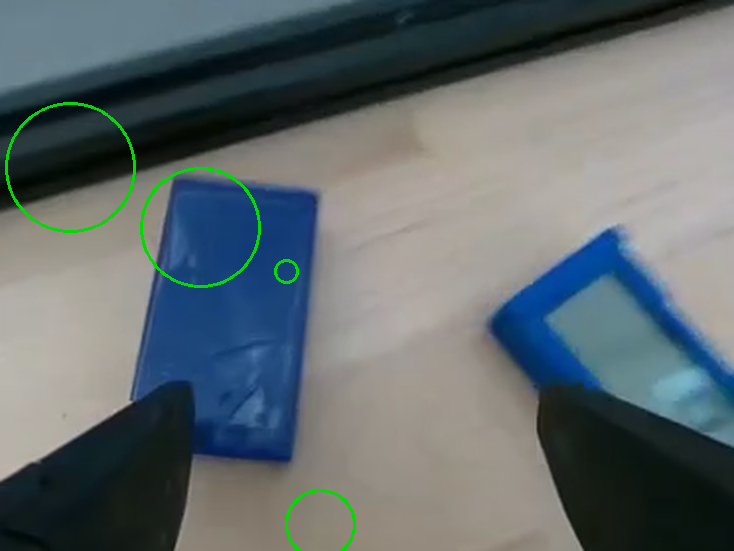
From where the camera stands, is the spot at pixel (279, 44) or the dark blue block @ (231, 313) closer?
The dark blue block @ (231, 313)
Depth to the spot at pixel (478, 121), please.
Approx. 7.5 in
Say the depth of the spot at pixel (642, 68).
Approx. 8.0 in
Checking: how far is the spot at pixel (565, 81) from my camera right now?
Approx. 7.8 in
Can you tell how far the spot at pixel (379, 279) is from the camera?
Approx. 6.6 in
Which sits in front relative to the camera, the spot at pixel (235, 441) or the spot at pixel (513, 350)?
The spot at pixel (235, 441)
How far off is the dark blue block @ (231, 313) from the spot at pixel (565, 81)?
Approx. 4.9 in
